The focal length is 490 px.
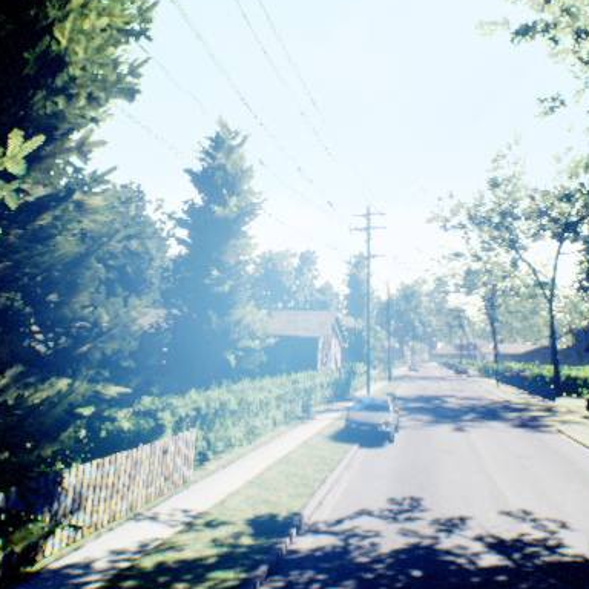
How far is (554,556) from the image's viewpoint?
9.34 meters

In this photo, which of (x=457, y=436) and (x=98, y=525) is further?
(x=457, y=436)

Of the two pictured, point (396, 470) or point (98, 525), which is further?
point (396, 470)

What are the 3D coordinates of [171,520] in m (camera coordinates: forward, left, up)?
(10.52, 2.41, -4.35)

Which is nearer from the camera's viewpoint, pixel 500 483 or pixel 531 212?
pixel 500 483

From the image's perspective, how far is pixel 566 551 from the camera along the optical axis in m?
9.57

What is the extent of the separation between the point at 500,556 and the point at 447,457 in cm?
857

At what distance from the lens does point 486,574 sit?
8572mm

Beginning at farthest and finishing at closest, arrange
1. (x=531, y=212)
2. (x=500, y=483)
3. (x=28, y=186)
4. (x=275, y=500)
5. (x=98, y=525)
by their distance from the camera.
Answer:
(x=531, y=212) → (x=500, y=483) → (x=275, y=500) → (x=98, y=525) → (x=28, y=186)

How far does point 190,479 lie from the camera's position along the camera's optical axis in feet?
45.4

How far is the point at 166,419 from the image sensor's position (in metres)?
12.7

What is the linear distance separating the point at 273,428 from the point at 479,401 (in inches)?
890

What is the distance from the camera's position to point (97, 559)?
867cm

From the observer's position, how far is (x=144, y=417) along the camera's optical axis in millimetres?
12265

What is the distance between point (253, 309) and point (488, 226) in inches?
1086

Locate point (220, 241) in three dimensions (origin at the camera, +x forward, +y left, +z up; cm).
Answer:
(3571, 538, 404)

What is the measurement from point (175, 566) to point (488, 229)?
46252 mm

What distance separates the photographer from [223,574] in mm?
8177

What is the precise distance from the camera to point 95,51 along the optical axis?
21.1ft

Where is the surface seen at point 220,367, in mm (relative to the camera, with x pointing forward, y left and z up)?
(35805, 5180, -4842)

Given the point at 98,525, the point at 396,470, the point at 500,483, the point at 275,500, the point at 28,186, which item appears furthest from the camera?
the point at 396,470

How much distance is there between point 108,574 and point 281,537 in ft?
9.90

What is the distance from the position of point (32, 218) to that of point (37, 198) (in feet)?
1.27
